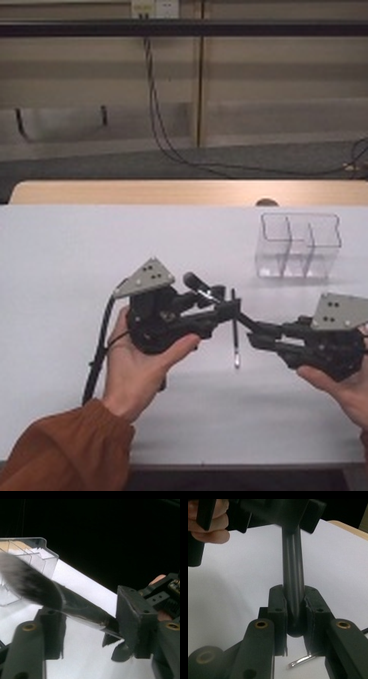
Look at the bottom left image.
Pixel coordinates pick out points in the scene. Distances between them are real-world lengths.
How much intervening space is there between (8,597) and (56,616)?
245 millimetres

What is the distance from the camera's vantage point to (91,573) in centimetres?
105.7

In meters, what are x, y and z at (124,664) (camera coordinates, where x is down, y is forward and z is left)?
(0.133, 0.294, -0.059)

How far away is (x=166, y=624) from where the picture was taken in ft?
0.242

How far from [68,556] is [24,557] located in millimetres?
865

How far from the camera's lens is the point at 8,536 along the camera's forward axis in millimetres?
1222

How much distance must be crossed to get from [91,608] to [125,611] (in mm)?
21

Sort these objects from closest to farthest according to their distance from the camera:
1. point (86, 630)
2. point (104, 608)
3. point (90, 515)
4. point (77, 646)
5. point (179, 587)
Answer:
point (179, 587), point (77, 646), point (86, 630), point (104, 608), point (90, 515)

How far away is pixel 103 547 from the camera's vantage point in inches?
38.71

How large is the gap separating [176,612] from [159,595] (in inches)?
1.04

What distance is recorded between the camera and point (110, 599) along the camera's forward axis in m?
0.466

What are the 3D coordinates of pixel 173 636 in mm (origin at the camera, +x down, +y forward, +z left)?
(18, 66, -32)

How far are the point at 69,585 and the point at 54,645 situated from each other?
0.363 metres

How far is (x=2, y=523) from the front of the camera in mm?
1169

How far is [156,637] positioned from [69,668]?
0.204 m

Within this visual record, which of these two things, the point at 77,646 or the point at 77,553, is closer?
the point at 77,646

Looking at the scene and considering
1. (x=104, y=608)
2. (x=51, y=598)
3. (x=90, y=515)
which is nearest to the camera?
(x=51, y=598)

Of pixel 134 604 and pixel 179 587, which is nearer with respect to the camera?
pixel 134 604

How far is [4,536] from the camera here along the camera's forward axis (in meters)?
1.222

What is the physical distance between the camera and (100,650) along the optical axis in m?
0.298

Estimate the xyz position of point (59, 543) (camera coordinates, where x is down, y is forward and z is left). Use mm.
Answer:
(-310, 1109, 208)

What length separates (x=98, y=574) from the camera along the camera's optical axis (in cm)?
104.0

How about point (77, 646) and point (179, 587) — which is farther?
point (77, 646)
